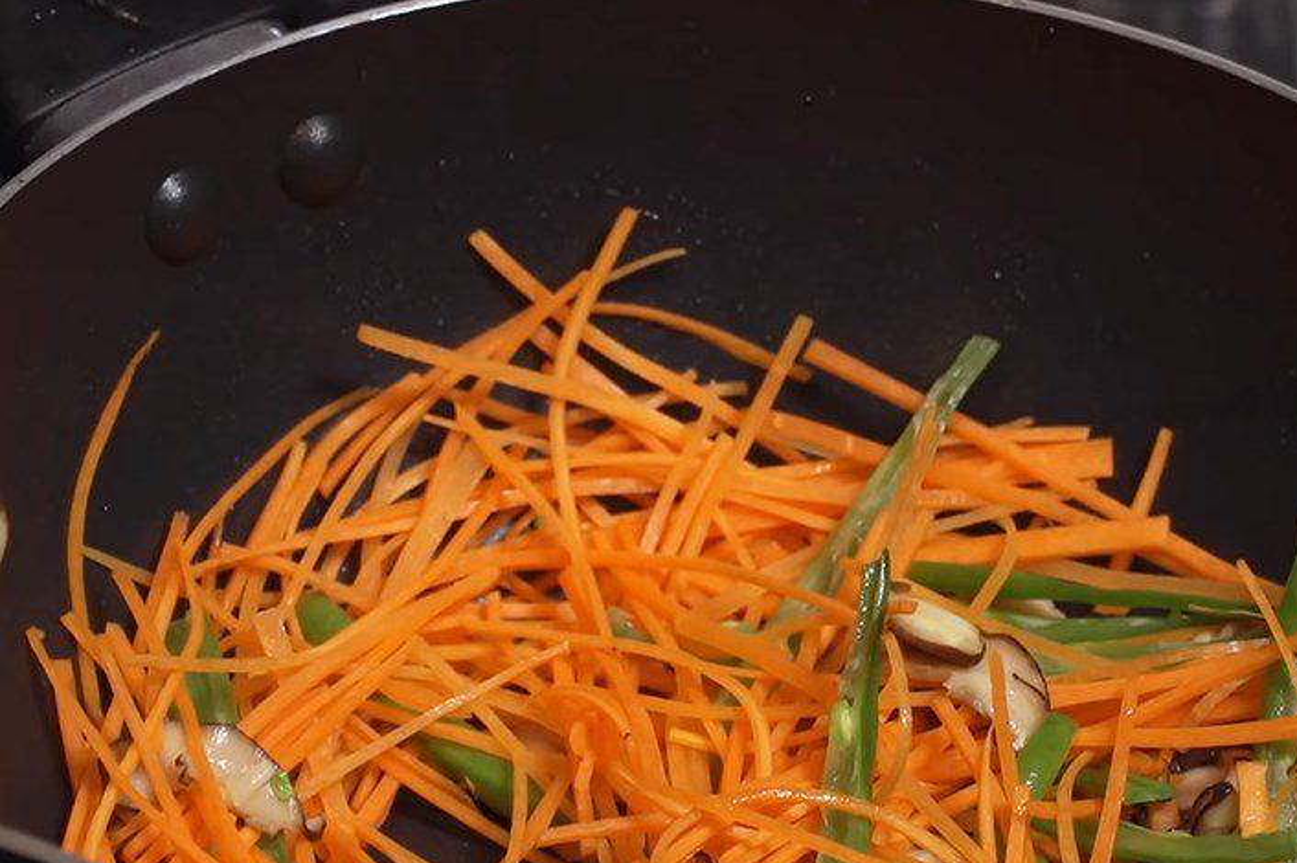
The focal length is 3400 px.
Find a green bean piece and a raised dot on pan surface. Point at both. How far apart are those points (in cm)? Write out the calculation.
Green bean piece: pixel (1281, 700), depth ~ 47.6 cm
Raised dot on pan surface: pixel (322, 160), depth ~ 50.6 cm
Gap in the image plane ~ 15.8 cm
Depth gap = 50.6 - 47.6 = 3.0 cm
Distance = sqrt(gap in the image plane**2 + depth gap**2) = sqrt(15.8**2 + 3.0**2) = 16.1 cm
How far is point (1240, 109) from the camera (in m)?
0.49
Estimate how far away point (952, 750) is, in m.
0.48
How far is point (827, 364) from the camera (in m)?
0.53
